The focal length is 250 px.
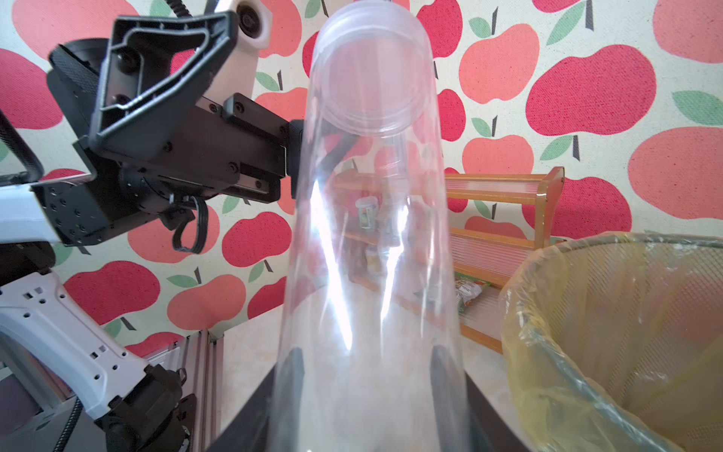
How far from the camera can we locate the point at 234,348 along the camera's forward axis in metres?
0.62

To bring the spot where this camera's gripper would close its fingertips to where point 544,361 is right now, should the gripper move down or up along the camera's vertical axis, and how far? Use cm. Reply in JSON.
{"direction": "down", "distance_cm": 3.9}

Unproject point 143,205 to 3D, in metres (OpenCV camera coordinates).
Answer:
(-0.168, -0.009, 0.192)

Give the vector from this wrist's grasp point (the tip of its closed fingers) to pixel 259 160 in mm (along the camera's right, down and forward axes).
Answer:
(-70, -87, 74)

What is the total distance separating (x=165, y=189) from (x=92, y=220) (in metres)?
0.07

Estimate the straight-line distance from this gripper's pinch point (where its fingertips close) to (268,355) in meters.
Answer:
0.59

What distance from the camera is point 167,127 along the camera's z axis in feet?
0.34

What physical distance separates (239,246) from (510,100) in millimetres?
766

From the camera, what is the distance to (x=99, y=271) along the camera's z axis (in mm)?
579

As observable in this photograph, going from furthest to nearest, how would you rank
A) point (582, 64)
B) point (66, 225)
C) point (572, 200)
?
point (572, 200), point (582, 64), point (66, 225)

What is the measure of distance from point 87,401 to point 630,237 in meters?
0.65

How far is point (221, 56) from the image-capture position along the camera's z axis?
0.311 ft

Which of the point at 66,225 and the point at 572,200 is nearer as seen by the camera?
the point at 66,225

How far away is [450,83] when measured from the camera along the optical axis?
68.3 centimetres

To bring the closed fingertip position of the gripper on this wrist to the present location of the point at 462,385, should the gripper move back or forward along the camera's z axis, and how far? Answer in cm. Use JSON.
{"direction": "back", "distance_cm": 2.6}

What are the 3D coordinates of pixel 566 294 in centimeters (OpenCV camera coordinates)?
(22.0, 7.7, 27.3)

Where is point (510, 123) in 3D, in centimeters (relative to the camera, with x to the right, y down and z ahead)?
(33.8, -20.4, 58.2)

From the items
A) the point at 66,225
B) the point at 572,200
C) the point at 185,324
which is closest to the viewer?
the point at 66,225

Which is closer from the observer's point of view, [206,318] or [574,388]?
[574,388]

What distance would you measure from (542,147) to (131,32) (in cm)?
64.9

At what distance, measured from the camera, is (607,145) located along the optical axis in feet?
1.48

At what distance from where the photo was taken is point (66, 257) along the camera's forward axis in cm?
54.5

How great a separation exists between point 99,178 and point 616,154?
691mm

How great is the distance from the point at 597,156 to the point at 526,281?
40.5 cm

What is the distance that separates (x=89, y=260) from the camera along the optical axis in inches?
22.25

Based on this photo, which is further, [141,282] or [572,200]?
[141,282]

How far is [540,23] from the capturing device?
48.4cm
